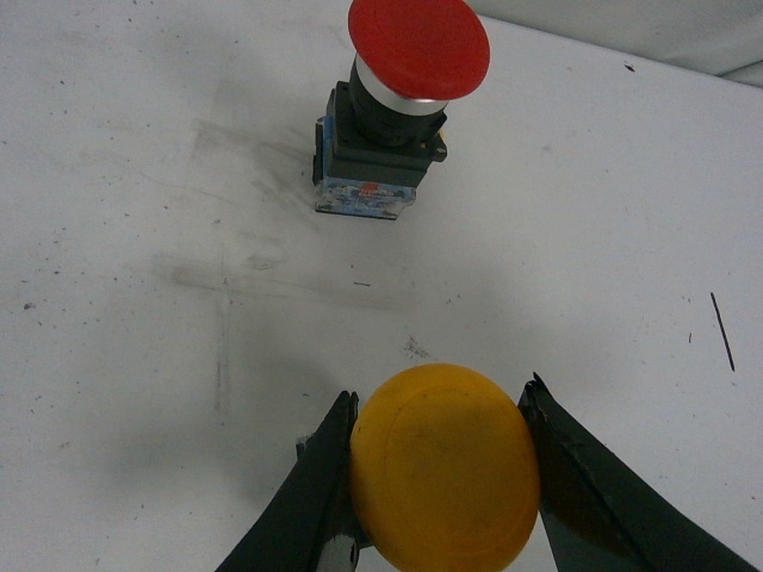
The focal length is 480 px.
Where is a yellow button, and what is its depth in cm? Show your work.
Pixel: (446, 487)
Endpoints: (351, 468), (537, 468)
Apparent size = 537 - 351 = 186 px
Real size ≈ 3.3 cm
Depth = focal length · real size / apparent size = 480 · 3.3 / 186 = 8.5 cm
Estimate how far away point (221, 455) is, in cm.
14.2
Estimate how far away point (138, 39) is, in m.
0.180
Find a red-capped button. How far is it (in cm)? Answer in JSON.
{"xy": [425, 48], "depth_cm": 11.9}
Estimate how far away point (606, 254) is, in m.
0.213
